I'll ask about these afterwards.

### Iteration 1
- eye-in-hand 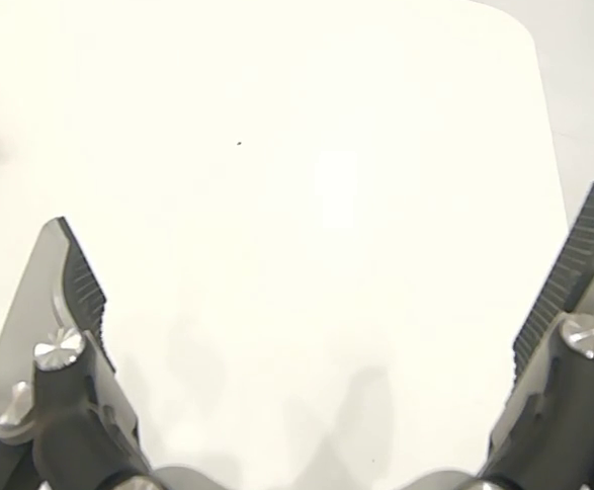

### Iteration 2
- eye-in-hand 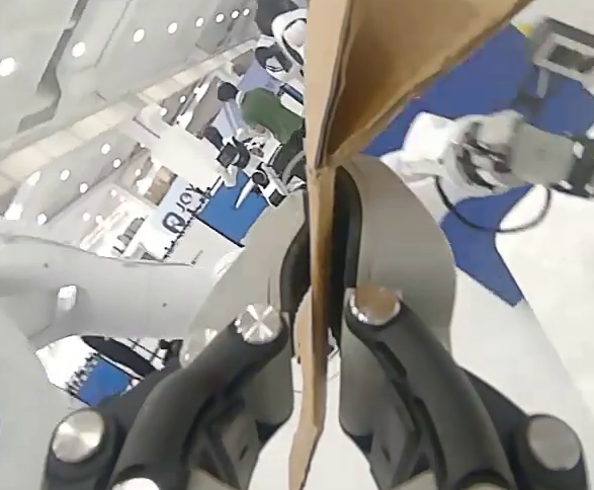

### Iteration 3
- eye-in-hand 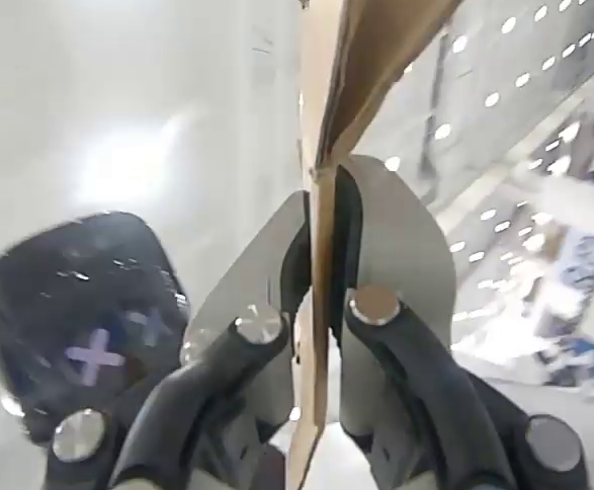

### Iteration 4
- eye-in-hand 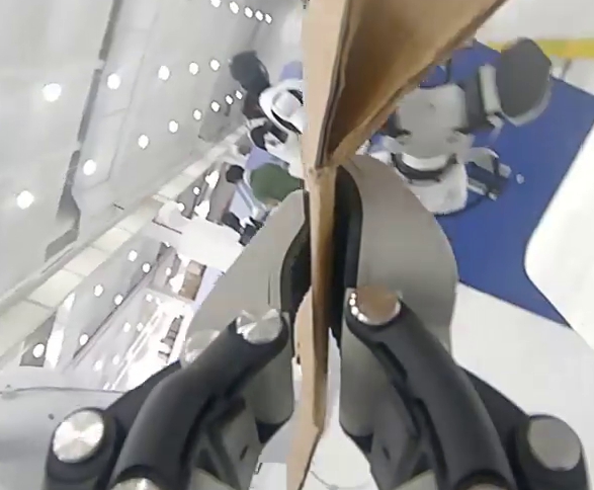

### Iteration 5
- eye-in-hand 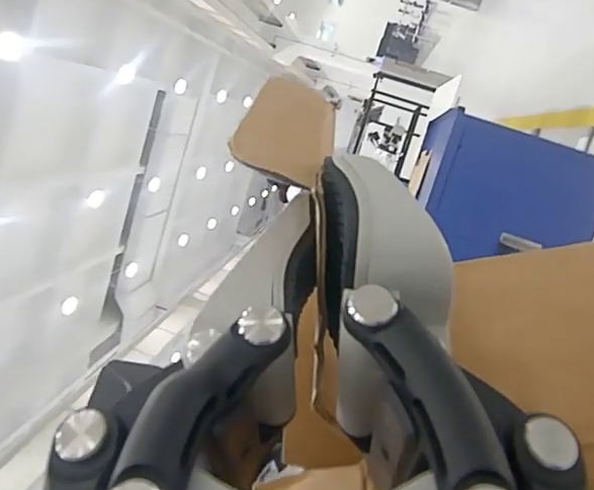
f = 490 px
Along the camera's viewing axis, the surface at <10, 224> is 4.07 metres out.
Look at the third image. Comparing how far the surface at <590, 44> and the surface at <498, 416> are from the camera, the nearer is the surface at <498, 416>.
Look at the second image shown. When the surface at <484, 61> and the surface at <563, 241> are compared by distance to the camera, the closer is the surface at <563, 241>.
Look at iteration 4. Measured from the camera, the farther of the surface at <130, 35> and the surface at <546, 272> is the surface at <130, 35>.
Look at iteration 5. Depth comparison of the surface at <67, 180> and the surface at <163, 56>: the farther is the surface at <163, 56>.
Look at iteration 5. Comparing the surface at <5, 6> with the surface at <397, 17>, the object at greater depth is the surface at <397, 17>.
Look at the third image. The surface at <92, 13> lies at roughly 3.17 metres from the camera.
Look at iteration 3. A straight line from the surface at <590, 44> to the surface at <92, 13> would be 6.66 metres long.
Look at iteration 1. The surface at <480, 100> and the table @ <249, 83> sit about 0.18 metres from each other.
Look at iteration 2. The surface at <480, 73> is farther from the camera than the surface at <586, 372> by 0.77 metres.
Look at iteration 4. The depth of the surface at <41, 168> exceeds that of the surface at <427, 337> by 4.61 metres.
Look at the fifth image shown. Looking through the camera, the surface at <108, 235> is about 5.24 metres away.
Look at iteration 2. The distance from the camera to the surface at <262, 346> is 0.08 metres.
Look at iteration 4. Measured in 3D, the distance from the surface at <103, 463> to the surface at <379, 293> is 0.05 metres.
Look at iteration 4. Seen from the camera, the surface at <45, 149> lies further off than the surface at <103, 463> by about 4.60 metres.
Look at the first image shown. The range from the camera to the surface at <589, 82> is 1.59 metres.
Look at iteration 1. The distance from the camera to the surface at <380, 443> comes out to 0.24 metres.
